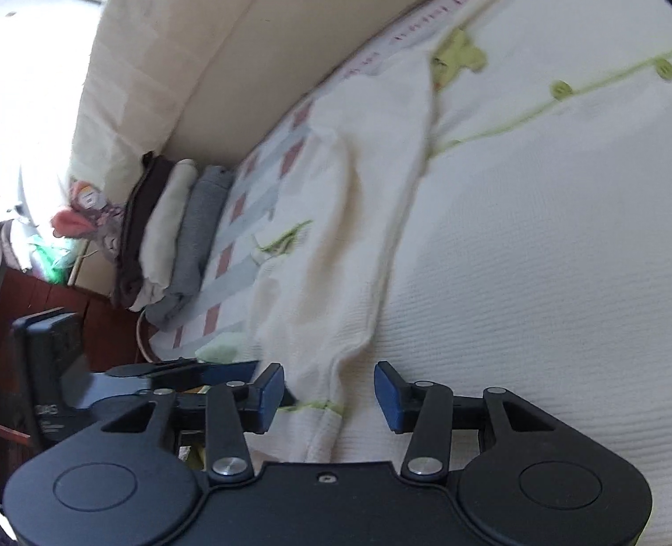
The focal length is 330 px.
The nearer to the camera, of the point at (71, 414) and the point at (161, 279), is the point at (71, 414).
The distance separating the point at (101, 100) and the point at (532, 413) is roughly 103.2 centimeters.
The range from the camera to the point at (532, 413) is 7.1 centimeters.
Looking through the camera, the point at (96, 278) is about 88.6 centimeters away.
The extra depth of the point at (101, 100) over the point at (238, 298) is 12.7 centimeters.
